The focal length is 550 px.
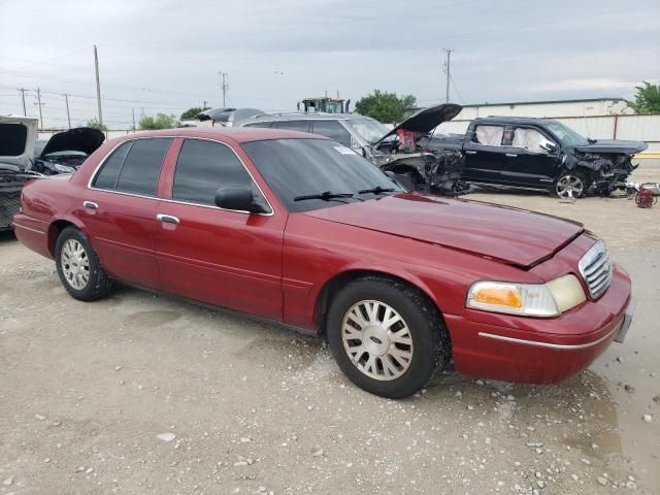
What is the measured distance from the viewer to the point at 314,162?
13.3 feet

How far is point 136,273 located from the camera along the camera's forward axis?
439 centimetres

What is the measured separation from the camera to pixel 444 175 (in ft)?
33.2

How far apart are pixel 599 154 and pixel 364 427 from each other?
10.6 metres

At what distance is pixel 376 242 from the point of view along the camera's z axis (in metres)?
3.13

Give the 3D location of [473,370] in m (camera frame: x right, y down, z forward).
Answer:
(0.76, 0.65, 2.91)

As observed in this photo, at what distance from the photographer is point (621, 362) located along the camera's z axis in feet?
12.3

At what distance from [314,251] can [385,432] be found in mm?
1105

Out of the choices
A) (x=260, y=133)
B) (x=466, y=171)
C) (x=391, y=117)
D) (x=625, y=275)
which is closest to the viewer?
(x=625, y=275)

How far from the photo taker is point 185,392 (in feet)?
11.0

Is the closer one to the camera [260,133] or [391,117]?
[260,133]

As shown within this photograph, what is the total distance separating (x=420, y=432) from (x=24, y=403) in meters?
2.30

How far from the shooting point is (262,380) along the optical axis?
11.5 ft

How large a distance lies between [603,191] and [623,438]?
10.3 m

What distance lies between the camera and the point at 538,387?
3393 mm

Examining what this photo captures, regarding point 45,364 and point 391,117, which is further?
point 391,117

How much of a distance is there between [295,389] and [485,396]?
115 cm

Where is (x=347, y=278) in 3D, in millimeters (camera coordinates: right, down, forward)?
(102, 189, 3299)

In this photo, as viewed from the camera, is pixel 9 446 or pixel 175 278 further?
pixel 175 278

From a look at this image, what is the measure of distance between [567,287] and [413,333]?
0.83 meters

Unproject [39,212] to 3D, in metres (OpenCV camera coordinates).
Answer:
(-2.73, -0.32, 5.16)

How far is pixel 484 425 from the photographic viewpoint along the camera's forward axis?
9.84 ft

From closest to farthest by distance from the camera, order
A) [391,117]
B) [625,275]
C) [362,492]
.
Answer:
1. [362,492]
2. [625,275]
3. [391,117]
